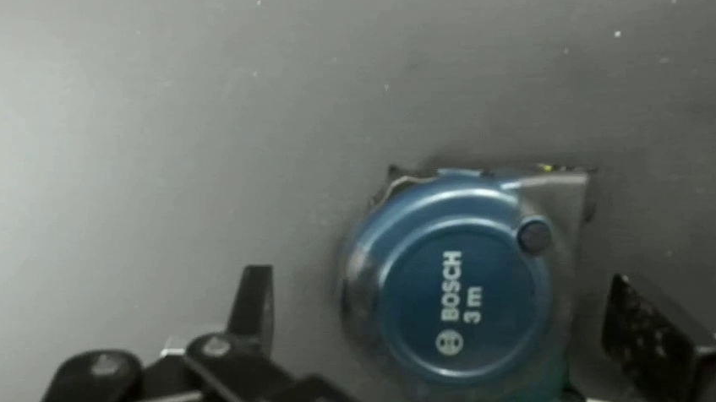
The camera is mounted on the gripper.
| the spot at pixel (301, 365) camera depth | 189 millimeters |
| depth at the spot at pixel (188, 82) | 177 millimeters |
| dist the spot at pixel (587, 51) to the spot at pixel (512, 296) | 69 millimeters |
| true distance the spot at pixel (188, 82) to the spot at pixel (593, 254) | 125 millimeters |
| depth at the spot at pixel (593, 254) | 178 millimeters |
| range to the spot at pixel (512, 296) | 155 millimeters |
